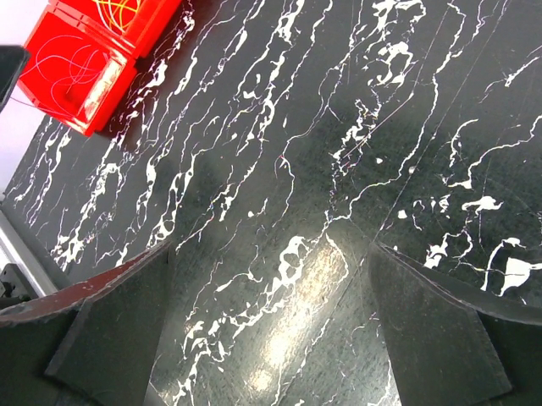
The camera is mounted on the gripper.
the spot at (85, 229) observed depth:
43 centimeters
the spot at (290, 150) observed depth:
31 centimeters
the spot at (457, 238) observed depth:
23 centimeters
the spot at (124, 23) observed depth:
46 centimeters
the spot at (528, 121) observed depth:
23 centimeters
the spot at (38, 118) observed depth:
58 centimeters
